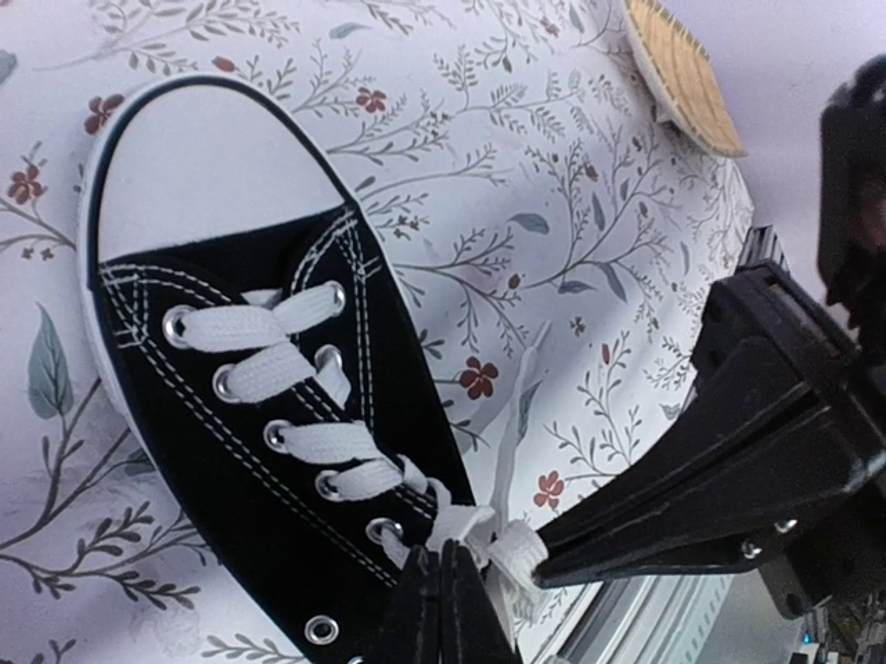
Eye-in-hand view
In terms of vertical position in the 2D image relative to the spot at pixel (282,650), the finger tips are further up.
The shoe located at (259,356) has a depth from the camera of 97 millimetres.
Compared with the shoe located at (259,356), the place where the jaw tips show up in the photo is lower.
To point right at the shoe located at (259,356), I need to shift 39 millimetres to the left and 39 millimetres up.
